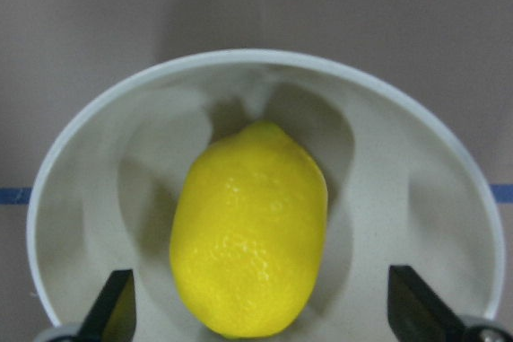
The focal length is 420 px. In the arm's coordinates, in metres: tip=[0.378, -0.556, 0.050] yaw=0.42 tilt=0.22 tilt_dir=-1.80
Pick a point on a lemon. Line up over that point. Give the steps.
Lemon: pixel (248, 225)
Going straight down, the gripper lands at: (258, 276)
Error right in the picture ≈ -0.003 m
Error up in the picture ≈ 0.029 m
Picture right, in the arm's axes = (cos(yaw), sin(yaw)) = (cos(0.42), sin(0.42)) = (0.913, 0.408)
Picture up, in the arm's axes = (-sin(yaw), cos(yaw)) = (-0.408, 0.913)
Move = error right × picture right + error up × picture up = -0.003 × (0.913, 0.408) + 0.029 × (-0.408, 0.913) = (-0.015, 0.025) m
New position = tip + move = (0.378, -0.556) + (-0.015, 0.025) = (0.363, -0.531) m
Length of the move = √((-0.015)² + 0.025²) = 0.029 m
Lined up before the move (within 0.02 m)? 0.029 ≥ 0.02, so no
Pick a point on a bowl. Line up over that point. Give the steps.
Bowl: pixel (412, 203)
Going straight down, the gripper lands at: (258, 276)
Error right in the picture ≈ 0.059 m
Error up in the picture ≈ 0.024 m
Picture right, in the arm's axes = (cos(yaw), sin(yaw)) = (cos(0.42), sin(0.42)) = (0.913, 0.408)
Picture up, in the arm's axes = (-sin(yaw), cos(yaw)) = (-0.408, 0.913)
Move = error right × picture right + error up × picture up = 0.059 × (0.913, 0.408) + 0.024 × (-0.408, 0.913) = (0.044, 0.046) m
New position = tip + move = (0.378, -0.556) + (0.044, 0.046) = (0.422, -0.510) m
Length of the move = √(0.044² + 0.046²) = 0.064 m
Lined up before the move (within 0.02 m)? 0.064 ≥ 0.02, so no
